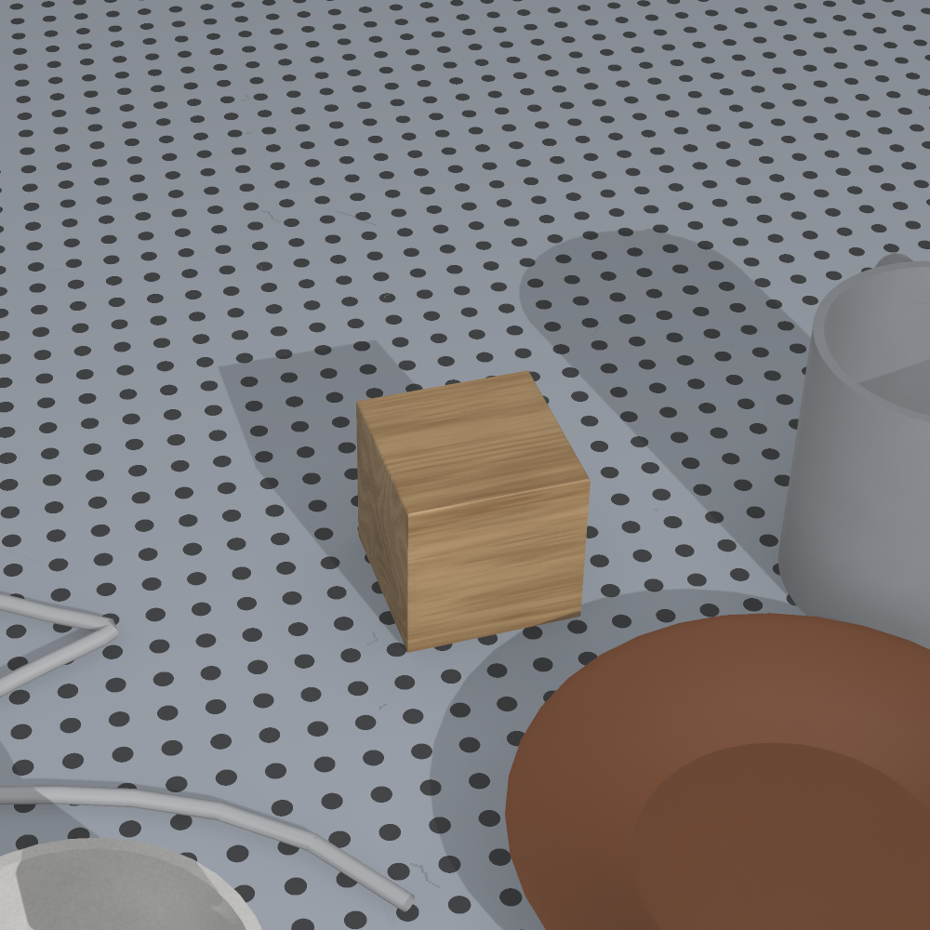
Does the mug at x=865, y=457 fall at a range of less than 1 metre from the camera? Yep.
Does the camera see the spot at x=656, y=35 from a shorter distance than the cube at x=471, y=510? Nope.
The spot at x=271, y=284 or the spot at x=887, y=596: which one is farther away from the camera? The spot at x=271, y=284.
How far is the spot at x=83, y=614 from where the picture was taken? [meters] Approximately 0.607 metres.
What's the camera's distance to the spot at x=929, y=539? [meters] Approximately 0.576 metres.
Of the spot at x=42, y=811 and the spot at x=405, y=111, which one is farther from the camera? The spot at x=405, y=111.
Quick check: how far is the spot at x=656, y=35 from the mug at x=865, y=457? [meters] Approximately 0.369 metres.
